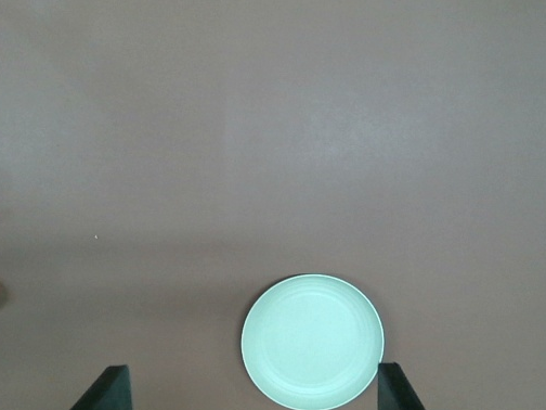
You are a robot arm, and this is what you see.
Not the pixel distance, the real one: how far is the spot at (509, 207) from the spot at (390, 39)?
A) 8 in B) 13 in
B
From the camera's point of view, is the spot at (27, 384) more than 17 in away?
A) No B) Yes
B
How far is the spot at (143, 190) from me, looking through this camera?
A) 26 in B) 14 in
A
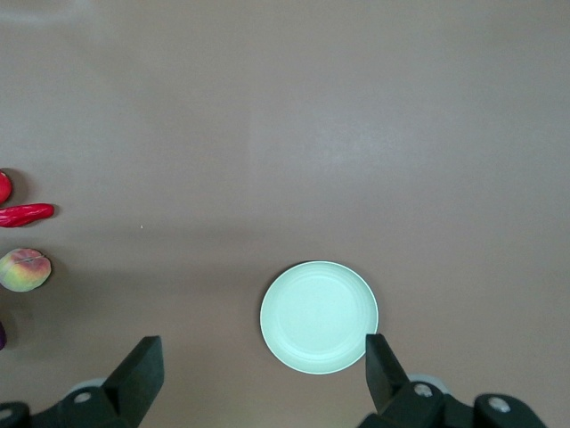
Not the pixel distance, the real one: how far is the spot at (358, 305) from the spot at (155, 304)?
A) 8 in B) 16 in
B
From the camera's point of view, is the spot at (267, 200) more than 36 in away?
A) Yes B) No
B
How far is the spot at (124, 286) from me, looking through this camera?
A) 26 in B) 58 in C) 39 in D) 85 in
A
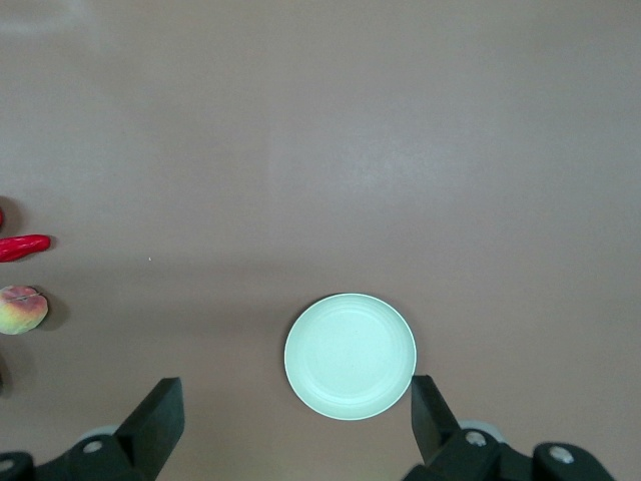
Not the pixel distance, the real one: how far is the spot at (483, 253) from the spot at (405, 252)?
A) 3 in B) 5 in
B
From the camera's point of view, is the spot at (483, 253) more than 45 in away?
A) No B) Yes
A
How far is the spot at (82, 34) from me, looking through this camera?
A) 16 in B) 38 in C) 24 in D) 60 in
C
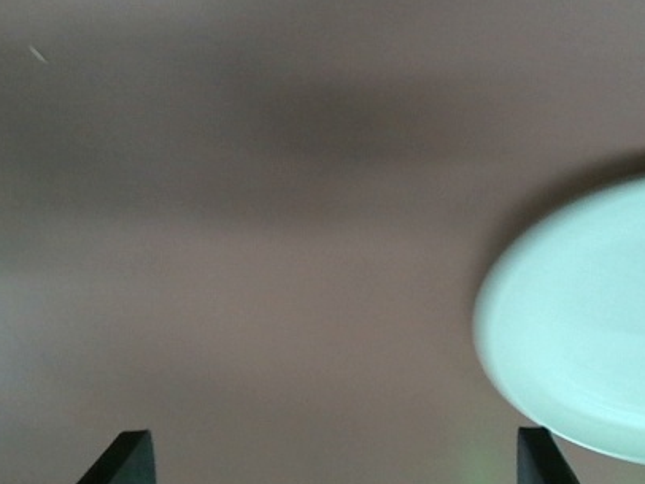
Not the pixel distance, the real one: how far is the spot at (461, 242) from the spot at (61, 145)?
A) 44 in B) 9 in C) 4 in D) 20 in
B
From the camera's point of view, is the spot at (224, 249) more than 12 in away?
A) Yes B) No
A
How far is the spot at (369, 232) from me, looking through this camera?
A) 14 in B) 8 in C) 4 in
A
